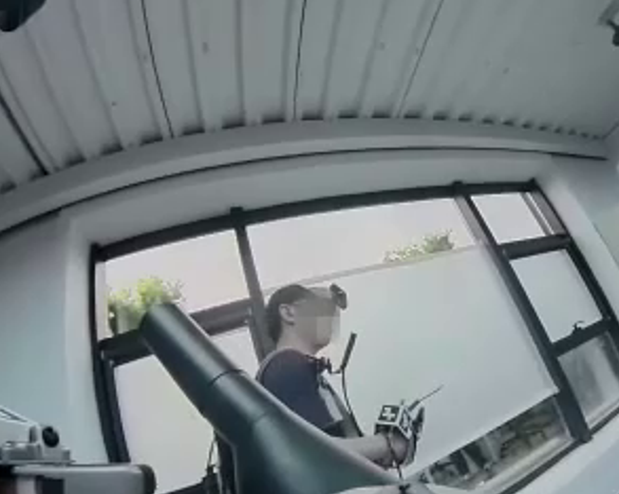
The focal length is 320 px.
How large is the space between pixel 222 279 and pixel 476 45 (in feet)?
6.990

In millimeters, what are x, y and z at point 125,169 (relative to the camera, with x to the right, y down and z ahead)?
(-1036, -460, 1836)

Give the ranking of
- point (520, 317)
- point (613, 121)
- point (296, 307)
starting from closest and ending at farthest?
point (296, 307) < point (520, 317) < point (613, 121)

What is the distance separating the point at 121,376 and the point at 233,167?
130.9 centimetres

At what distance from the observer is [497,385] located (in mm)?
1572

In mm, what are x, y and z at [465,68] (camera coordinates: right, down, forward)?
(950, -1257, 1940)

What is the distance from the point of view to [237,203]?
2.133 m

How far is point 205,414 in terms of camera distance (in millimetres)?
204

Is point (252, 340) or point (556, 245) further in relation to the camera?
point (556, 245)

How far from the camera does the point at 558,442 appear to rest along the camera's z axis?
136.5cm

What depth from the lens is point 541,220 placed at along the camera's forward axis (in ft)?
8.058

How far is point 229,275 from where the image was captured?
6.484 ft

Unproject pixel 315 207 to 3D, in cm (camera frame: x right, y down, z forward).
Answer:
(4.0, -26.6, 225.9)

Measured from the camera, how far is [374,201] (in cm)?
232.9

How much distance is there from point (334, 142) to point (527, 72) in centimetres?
153.3

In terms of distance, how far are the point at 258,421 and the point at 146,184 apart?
79.88 inches

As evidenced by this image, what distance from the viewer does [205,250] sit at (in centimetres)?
207.6

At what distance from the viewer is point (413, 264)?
2050 millimetres

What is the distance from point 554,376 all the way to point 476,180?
1722 mm

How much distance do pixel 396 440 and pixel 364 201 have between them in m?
1.852

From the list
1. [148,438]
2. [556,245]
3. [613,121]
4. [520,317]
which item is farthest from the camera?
[613,121]

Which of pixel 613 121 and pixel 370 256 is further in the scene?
pixel 613 121
